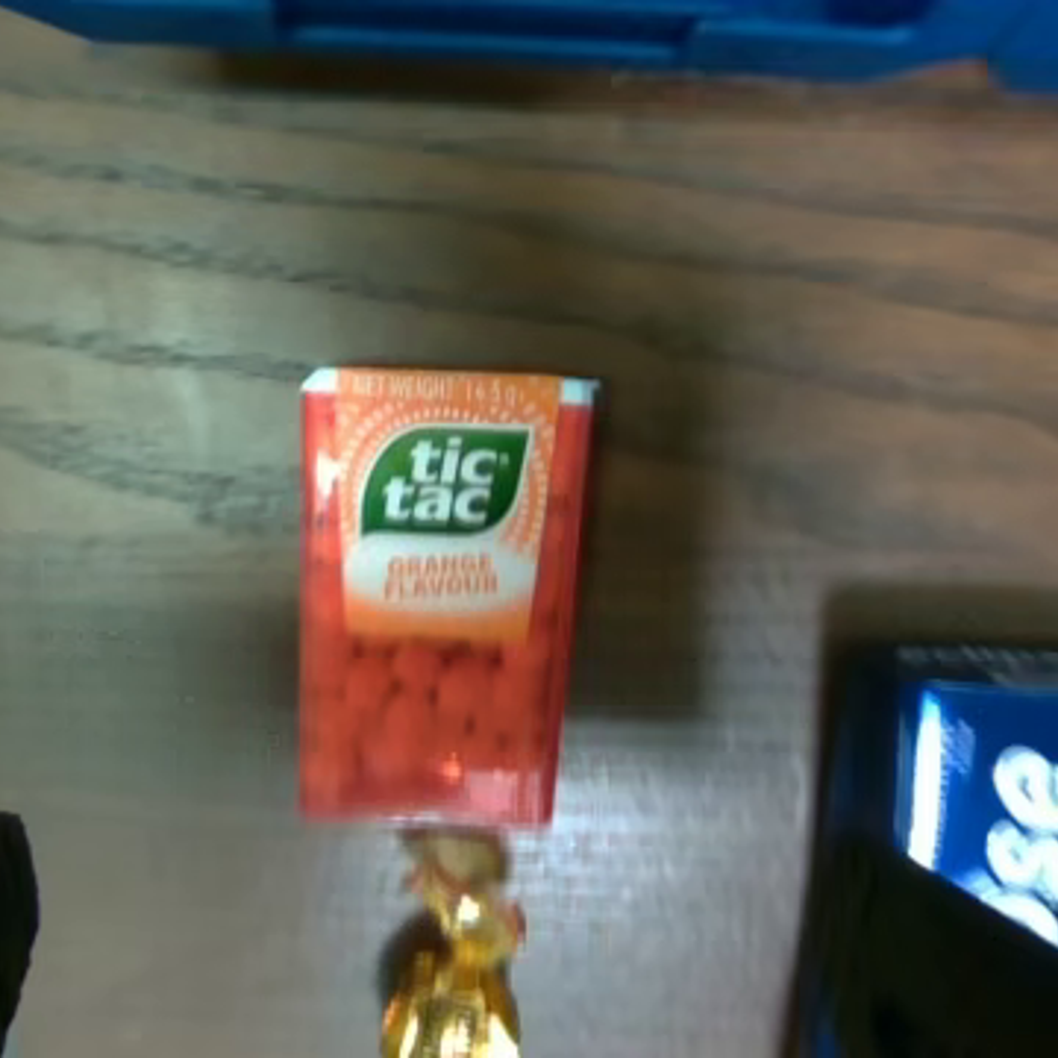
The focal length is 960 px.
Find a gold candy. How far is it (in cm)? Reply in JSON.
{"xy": [459, 956], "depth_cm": 14.8}
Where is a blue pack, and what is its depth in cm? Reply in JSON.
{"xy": [1012, 809], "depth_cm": 12.4}
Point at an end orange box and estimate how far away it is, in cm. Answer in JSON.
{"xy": [448, 589], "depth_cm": 12.9}
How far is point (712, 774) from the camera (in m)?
0.148
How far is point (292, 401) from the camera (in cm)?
14.0
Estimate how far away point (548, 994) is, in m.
0.155
